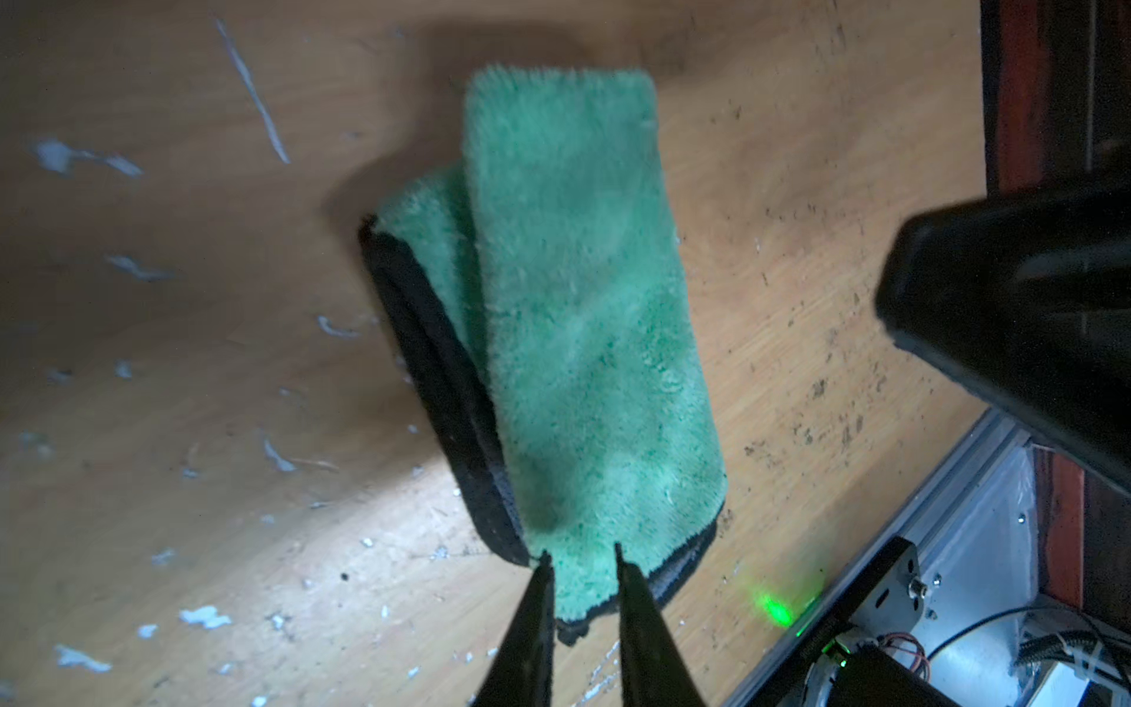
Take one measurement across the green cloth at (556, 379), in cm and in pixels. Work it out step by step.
Actual span ≈ 14.6 cm
Opposite edges: (500, 69), (598, 604)
Apparent span = √((598 - 500)² + (604 - 69)²) = 544 px
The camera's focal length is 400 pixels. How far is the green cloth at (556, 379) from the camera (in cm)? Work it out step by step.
Distance = focal length × actual span / apparent span = 400 × 14.6 / 544 = 10.7 cm
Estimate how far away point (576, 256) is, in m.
0.114
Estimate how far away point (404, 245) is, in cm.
10.8
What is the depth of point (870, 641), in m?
0.254
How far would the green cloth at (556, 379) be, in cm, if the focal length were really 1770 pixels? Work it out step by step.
Distance = focal length × actual span / apparent span = 1770 × 14.6 / 544 = 47.5 cm
